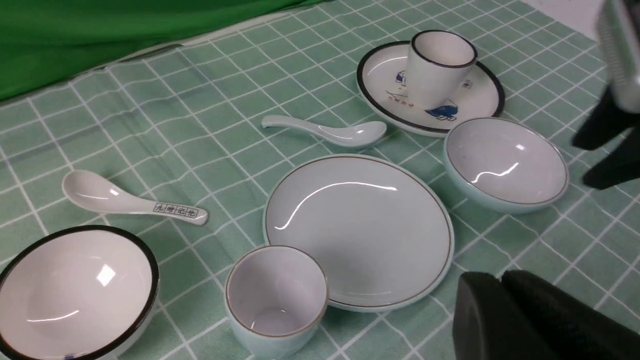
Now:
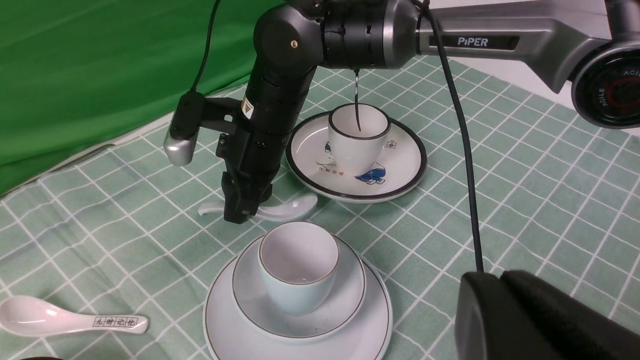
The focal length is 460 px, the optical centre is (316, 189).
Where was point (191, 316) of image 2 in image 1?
[250, 217]
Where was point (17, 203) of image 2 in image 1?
[84, 87]
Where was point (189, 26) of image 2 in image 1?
out of view
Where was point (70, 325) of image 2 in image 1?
[131, 206]
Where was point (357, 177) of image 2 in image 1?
[427, 111]
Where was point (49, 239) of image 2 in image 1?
[114, 125]
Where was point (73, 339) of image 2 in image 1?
[132, 221]
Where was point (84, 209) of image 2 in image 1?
[150, 102]
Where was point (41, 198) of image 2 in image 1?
[108, 85]
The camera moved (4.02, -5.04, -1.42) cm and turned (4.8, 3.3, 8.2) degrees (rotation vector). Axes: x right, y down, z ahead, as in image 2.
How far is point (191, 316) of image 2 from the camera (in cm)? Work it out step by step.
In image 1: (250, 217)
Lens distortion: small
Without the rotation = (250, 217) rotated by (-4.8, -3.3, -8.2) degrees = (230, 268)
Disparity in y = 268 − 316 = -48 px
Pixels from centre = 268 − 189 = 79 px
Depth = (focal length × move down − pixels from centre × move ahead) / disparity = (460 × (-5.04) − 79 × (-1.42)) / (-48) = (-2318.4 − (-112.18)) / (-48) = -2206.22 / (-48) = 46.0 cm
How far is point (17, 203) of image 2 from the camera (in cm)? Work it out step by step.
In image 1: (84, 87)
Lens distortion: small
Without the rotation = (84, 87) rotated by (-4.8, -3.3, -8.2) degrees = (43, 161)
Disparity in y = 161 − 203 = -42 px
Pixels from centre = 161 − 189 = -28 px
Depth = (focal length × move down − pixels from centre × move ahead) / disparity = (460 × (-5.04) − (-28) × (-1.42)) / (-42) = (-2318.4 − 39.76) / (-42) = -2358.16 / (-42) = 56.1 cm
